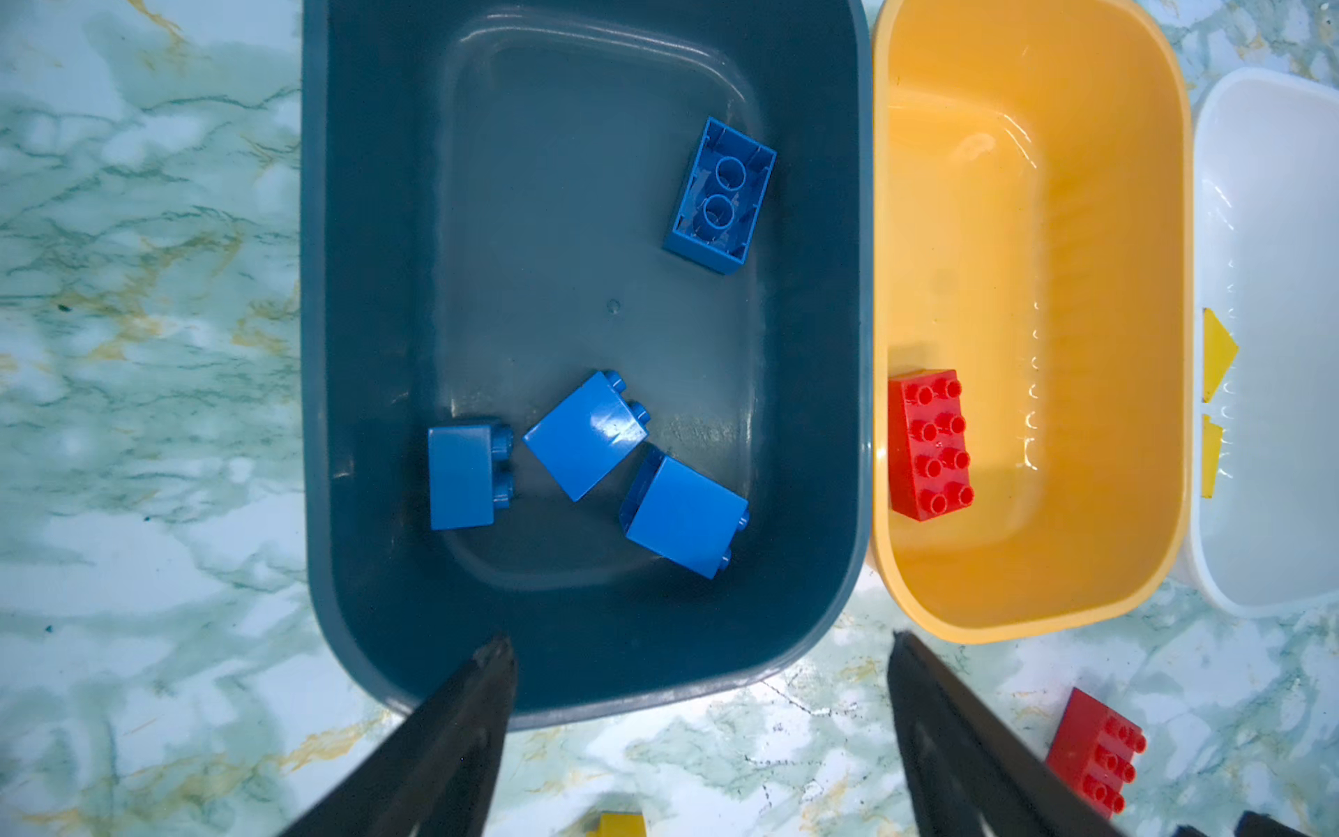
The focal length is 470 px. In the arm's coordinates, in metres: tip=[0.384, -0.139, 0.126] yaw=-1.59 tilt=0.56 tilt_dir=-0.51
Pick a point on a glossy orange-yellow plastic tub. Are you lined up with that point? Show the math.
Glossy orange-yellow plastic tub: pixel (1029, 97)
Going straight down, the gripper lands at: (620, 535)
Error right in the picture ≈ 0.207 m
Error up in the picture ≈ 0.194 m
Picture right, in the arm's axes = (cos(yaw), sin(yaw)) = (cos(-1.59), sin(-1.59)) = (-0.019, -1.000)
Picture up, in the arm's axes = (-sin(yaw), cos(yaw)) = (1.000, -0.019)
Move = error right × picture right + error up × picture up = 0.207 × (-0.019, -1.000) + 0.194 × (1.000, -0.019) = (0.190, -0.211) m
Target = tip + move = (0.384, -0.139) + (0.190, -0.211) = (0.574, -0.350) m
Length of the move = √(0.190² + (-0.211)²) = 0.284 m
Lined up (within 0.02 m)? 0.284 ≥ 0.02, so no
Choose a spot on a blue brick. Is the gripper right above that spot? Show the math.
Blue brick: pixel (681, 515)
Going straight down, the gripper lands at: (620, 535)
Error right in the picture ≈ 0.021 m
Error up in the picture ≈ 0.007 m
Picture right, in the arm's axes = (cos(yaw), sin(yaw)) = (cos(-1.59), sin(-1.59)) = (-0.019, -1.000)
Picture up, in the arm's axes = (-sin(yaw), cos(yaw)) = (1.000, -0.019)
Move = error right × picture right + error up × picture up = 0.021 × (-0.019, -1.000) + 0.007 × (1.000, -0.019) = (0.007, -0.021) m
Target = tip + move = (0.384, -0.139) + (0.007, -0.021) = (0.391, -0.160) m
Length of the move = √(0.007² + (-0.021)²) = 0.022 m
Lined up (within 0.02 m)? 0.022 ≥ 0.02, so no
